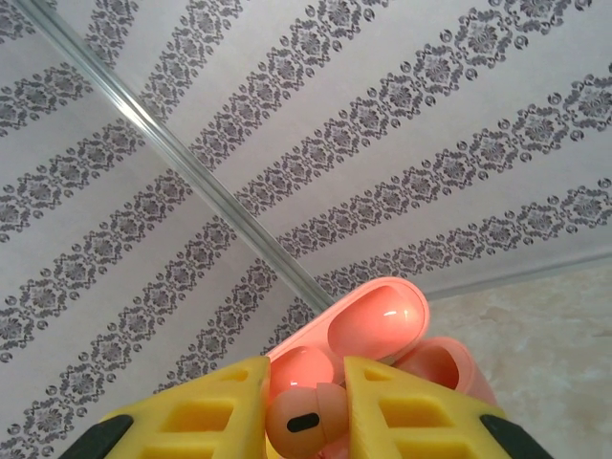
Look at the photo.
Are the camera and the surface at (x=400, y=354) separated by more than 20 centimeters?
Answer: nope
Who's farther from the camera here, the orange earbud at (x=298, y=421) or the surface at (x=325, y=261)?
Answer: Between the orange earbud at (x=298, y=421) and the surface at (x=325, y=261), the more distant from the lens is the surface at (x=325, y=261).
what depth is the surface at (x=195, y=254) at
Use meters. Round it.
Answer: The surface at (x=195, y=254) is at a depth of 0.77 meters.
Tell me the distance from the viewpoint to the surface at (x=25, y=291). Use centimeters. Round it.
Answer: In camera coordinates, the surface at (x=25, y=291) has a depth of 57 centimeters.
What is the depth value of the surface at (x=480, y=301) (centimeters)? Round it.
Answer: The surface at (x=480, y=301) sits 61 centimeters from the camera.
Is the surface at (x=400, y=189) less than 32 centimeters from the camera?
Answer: nope
